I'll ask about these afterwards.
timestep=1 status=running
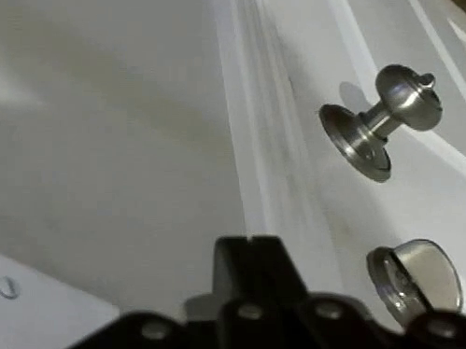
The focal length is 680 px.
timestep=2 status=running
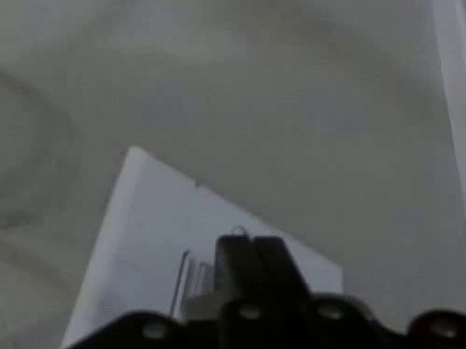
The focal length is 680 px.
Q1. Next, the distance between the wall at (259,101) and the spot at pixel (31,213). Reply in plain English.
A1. They're about 0.114 metres apart.

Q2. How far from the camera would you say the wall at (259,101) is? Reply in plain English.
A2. I'd estimate 0.255 metres.

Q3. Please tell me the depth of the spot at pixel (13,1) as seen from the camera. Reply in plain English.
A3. Roughly 0.207 metres.

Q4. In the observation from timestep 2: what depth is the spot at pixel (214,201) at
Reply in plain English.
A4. It's roughly 0.205 metres from the lens.

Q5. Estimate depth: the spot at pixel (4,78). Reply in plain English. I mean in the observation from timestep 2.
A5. 0.185 metres from the camera.

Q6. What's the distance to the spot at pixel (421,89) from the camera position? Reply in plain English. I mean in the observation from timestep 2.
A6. It's about 0.347 metres away.

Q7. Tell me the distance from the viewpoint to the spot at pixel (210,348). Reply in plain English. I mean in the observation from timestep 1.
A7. Depth: 0.124 metres.

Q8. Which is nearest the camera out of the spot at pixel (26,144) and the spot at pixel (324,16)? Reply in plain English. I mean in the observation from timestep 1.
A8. I'd say the spot at pixel (26,144).

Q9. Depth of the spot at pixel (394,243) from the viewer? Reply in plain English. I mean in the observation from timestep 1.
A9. Close to 0.448 metres.

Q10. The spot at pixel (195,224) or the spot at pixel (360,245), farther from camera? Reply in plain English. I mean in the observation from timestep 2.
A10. The spot at pixel (360,245) is the more distant one.

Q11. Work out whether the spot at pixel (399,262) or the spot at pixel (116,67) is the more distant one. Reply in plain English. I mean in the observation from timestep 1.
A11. The spot at pixel (399,262) is more distant.

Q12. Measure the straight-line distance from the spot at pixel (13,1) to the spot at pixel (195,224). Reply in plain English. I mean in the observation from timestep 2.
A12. The distance is about 0.089 metres.

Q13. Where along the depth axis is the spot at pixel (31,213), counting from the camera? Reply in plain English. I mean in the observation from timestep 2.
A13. Approximately 0.164 metres.

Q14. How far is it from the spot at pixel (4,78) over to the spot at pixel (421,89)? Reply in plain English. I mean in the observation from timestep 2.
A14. 0.221 metres

